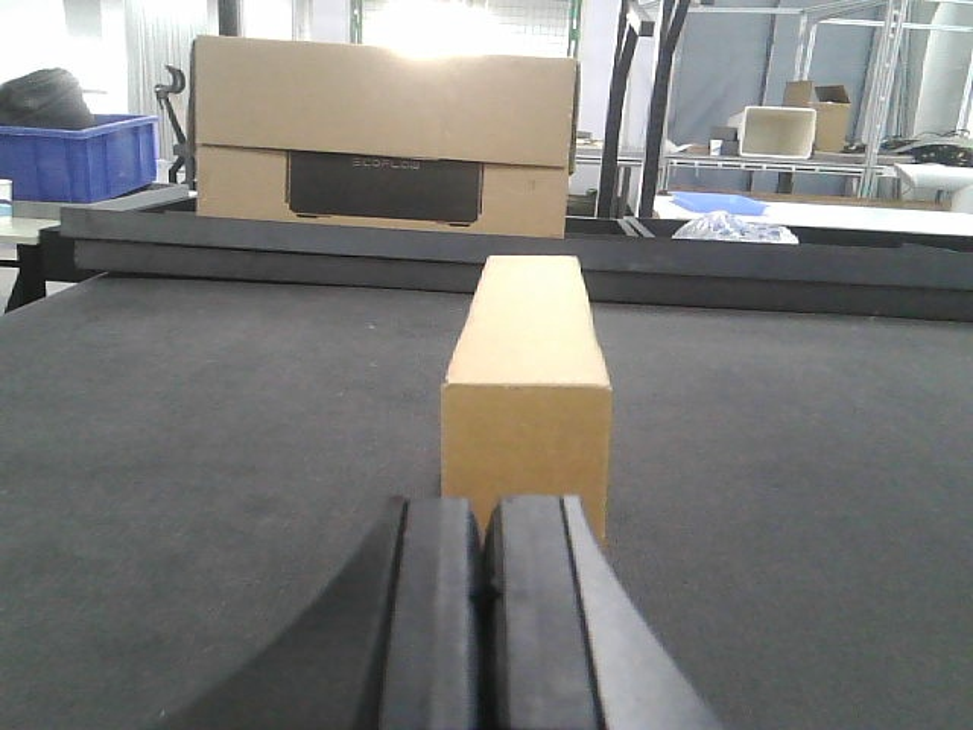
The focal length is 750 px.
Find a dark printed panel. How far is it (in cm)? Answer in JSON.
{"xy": [383, 189], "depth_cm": 92.6}
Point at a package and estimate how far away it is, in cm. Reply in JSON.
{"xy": [525, 409], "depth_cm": 23.5}
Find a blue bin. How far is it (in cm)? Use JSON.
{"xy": [85, 151], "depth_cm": 147.4}
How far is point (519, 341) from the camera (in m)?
0.276
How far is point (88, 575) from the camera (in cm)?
37.2
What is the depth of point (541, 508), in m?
0.109
